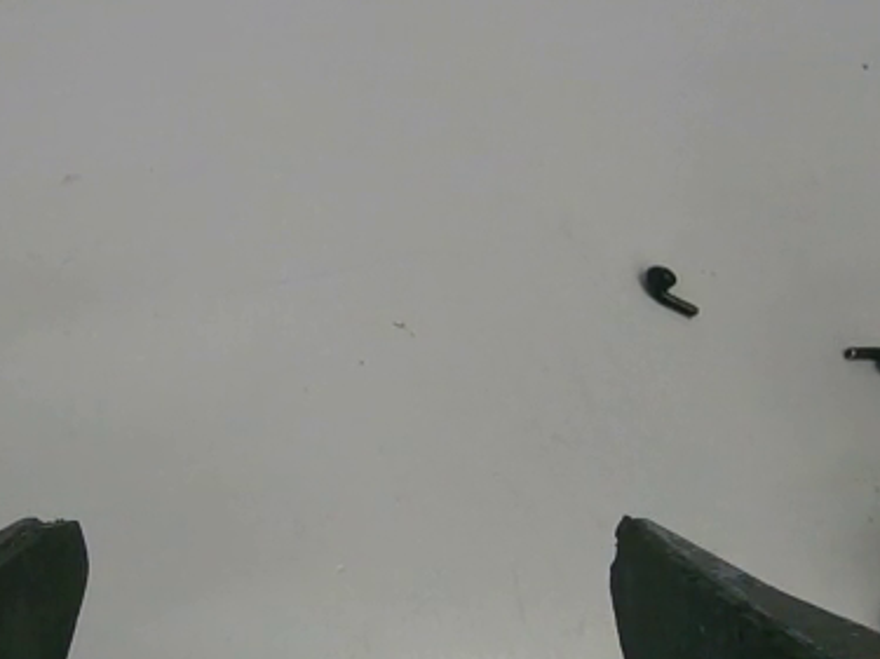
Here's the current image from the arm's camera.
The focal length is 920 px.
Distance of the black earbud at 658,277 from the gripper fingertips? Approximately 362 mm.
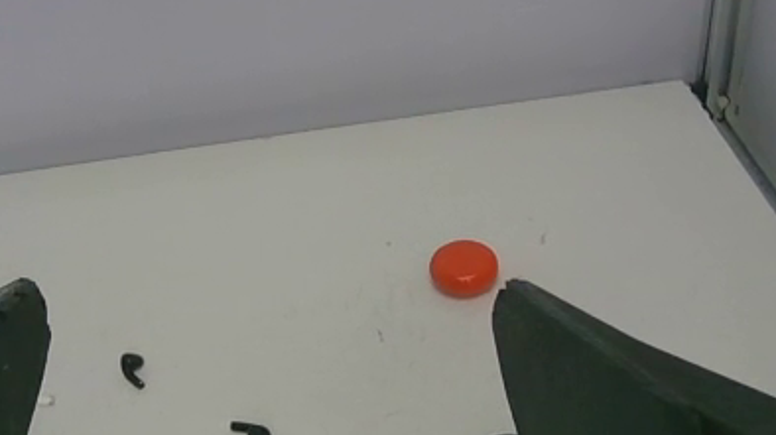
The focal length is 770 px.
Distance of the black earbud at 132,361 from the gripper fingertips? Approximately 442 mm.
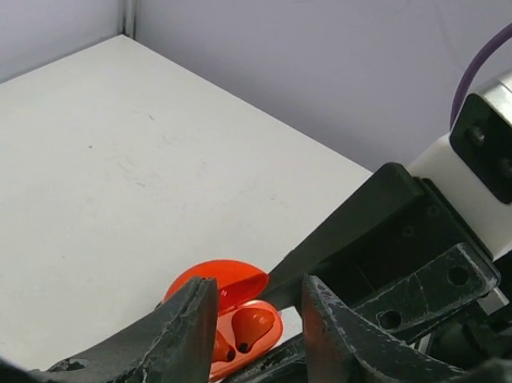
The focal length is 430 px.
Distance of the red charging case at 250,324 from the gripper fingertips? Approximately 29 mm.
